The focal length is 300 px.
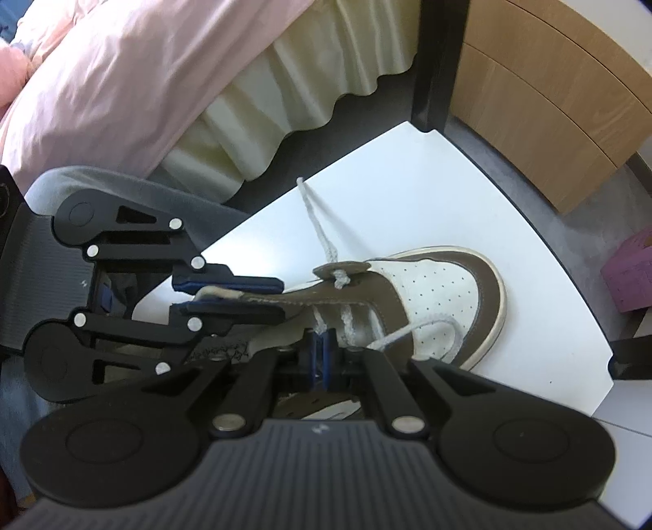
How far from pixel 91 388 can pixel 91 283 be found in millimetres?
56

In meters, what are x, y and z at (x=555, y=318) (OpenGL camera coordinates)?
(0.204, -0.048, -0.199)

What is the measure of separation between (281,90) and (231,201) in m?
0.271

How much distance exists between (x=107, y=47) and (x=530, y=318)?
0.576 m

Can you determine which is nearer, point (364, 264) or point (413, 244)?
point (364, 264)

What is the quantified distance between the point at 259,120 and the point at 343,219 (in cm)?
35.3

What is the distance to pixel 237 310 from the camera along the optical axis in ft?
0.503

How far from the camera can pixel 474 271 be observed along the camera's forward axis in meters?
0.176

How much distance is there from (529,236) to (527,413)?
0.753ft

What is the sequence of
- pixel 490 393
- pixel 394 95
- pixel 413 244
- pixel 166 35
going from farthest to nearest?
pixel 394 95, pixel 166 35, pixel 413 244, pixel 490 393

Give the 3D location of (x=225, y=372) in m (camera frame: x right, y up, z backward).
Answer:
(-0.028, -0.033, -0.086)

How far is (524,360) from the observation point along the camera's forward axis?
0.198 metres

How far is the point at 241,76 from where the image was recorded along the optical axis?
1.359 ft

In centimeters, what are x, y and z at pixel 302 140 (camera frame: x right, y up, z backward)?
(-3.7, 29.4, -68.9)

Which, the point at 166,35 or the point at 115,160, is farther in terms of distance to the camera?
the point at 115,160

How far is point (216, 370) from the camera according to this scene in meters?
0.083

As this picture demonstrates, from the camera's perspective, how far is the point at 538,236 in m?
0.220

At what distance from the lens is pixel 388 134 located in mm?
279

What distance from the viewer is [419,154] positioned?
266 millimetres

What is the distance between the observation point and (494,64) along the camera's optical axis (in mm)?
415

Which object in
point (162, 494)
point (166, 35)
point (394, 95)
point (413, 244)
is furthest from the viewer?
point (394, 95)

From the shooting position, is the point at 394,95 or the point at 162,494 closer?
the point at 162,494

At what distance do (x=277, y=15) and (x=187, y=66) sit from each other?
6.08 inches
